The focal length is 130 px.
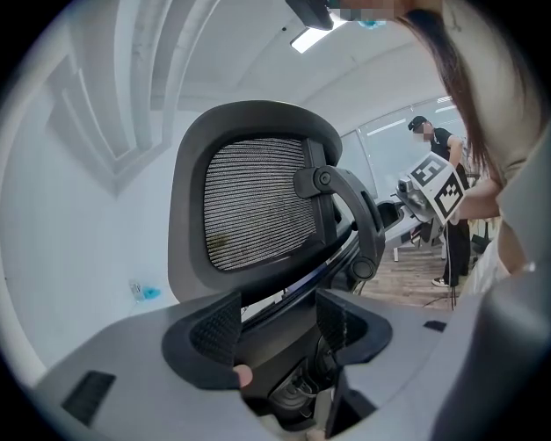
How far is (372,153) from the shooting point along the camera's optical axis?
1.976 meters

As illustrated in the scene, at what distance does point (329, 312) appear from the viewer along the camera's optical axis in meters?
0.069

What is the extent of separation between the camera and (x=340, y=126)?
6.851ft

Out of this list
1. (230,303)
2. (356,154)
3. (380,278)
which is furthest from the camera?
(356,154)

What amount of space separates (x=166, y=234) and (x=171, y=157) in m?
0.673

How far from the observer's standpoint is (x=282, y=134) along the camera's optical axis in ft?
0.383

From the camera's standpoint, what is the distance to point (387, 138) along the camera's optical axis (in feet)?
5.647

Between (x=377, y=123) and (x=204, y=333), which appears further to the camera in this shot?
(x=377, y=123)

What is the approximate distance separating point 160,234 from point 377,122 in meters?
3.447

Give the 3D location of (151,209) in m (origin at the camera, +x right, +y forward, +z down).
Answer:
(-0.972, 0.816, -0.091)

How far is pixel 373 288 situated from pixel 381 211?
1.695 metres

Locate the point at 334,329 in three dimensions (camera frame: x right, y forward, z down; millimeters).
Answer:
(36, 63, 67)

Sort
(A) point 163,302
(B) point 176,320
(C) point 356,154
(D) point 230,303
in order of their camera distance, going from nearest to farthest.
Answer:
(B) point 176,320, (D) point 230,303, (A) point 163,302, (C) point 356,154

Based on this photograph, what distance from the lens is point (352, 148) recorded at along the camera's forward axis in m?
2.166

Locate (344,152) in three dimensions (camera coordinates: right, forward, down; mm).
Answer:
(1379, 2305, -1363)

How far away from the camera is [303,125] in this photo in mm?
121

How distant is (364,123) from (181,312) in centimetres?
314.2

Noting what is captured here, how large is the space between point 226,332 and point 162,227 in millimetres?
1178

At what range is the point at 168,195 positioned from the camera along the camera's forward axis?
0.913 meters

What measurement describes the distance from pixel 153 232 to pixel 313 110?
2.828 m

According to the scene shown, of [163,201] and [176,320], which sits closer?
[176,320]

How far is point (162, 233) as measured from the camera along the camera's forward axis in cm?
85.6

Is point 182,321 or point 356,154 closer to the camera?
point 182,321
